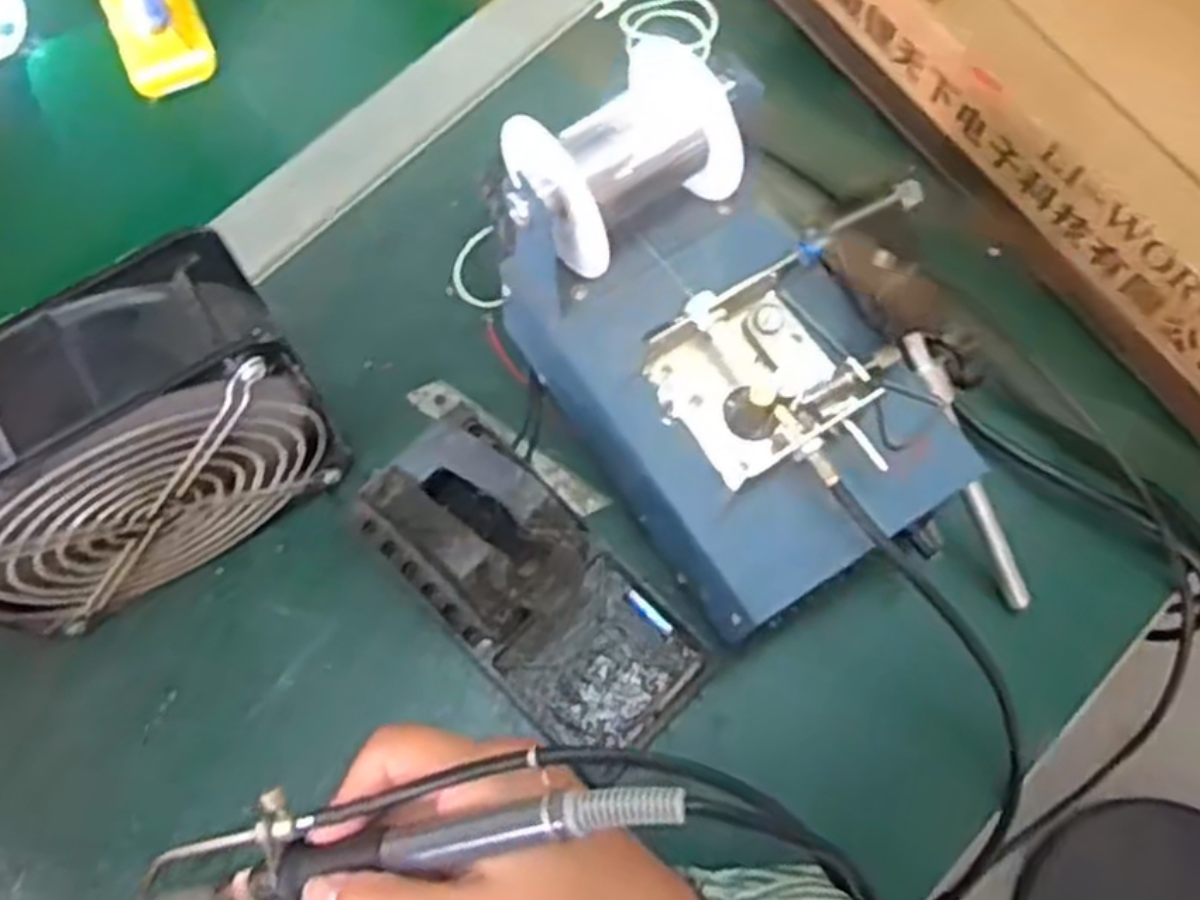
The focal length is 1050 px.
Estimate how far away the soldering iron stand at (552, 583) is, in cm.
41.8
